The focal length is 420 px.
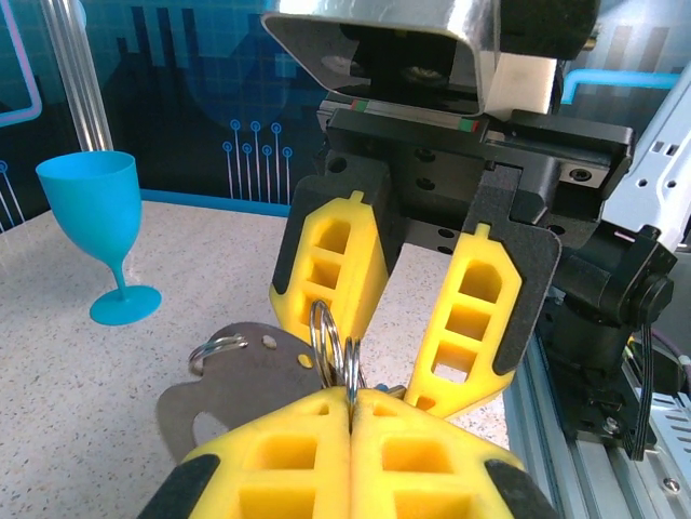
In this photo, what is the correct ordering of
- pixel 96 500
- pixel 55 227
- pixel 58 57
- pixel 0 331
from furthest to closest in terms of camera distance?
1. pixel 58 57
2. pixel 55 227
3. pixel 0 331
4. pixel 96 500

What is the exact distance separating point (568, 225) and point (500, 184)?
1.47 inches

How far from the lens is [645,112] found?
581 mm

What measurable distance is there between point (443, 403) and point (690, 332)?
51.2 cm

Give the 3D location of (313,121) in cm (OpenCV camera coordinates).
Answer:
(-5.2, -22.3, 68.2)

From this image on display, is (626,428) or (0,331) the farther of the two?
(0,331)

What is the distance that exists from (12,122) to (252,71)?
368 mm

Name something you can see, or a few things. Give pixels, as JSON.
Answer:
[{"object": "keyring", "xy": [352, 359]}]

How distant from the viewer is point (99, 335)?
0.433m

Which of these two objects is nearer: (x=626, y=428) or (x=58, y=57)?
(x=626, y=428)

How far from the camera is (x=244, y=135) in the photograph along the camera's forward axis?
720mm

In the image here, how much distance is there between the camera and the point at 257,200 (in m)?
0.774

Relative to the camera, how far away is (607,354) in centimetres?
37.8

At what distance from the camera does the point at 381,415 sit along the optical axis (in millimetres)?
81

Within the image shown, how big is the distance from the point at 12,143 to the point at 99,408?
507 millimetres

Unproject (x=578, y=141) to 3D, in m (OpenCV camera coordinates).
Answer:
(0.066, -0.033, 0.118)

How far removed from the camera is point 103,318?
1.493 ft

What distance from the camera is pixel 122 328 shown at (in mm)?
444
